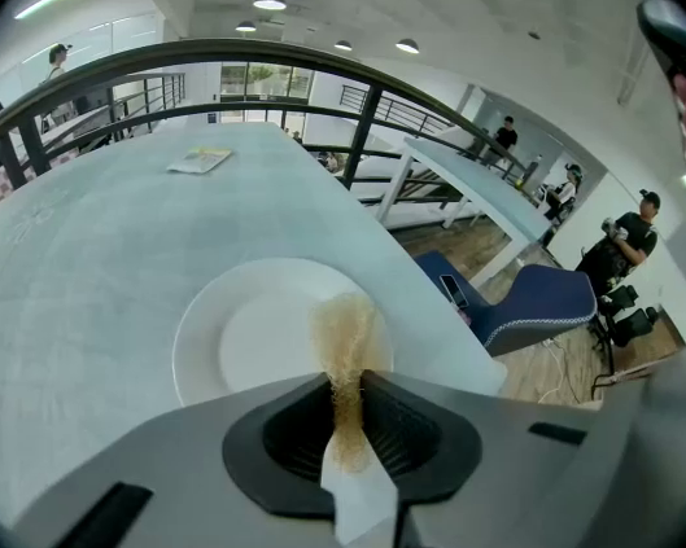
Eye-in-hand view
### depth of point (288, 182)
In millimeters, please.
271

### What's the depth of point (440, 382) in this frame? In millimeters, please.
138

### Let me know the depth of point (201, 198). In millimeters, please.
205

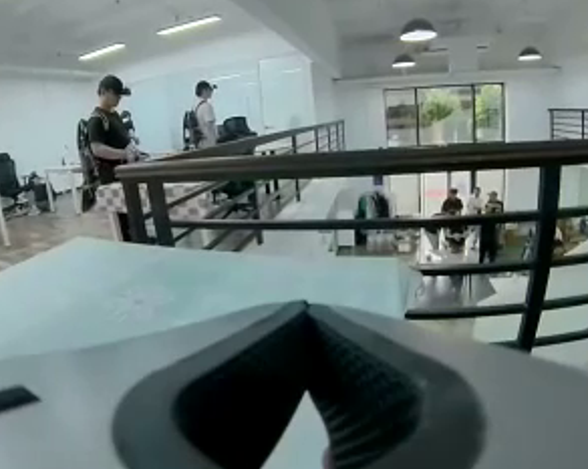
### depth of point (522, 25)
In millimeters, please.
4067

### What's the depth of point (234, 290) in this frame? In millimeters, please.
719

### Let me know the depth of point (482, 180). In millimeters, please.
5951

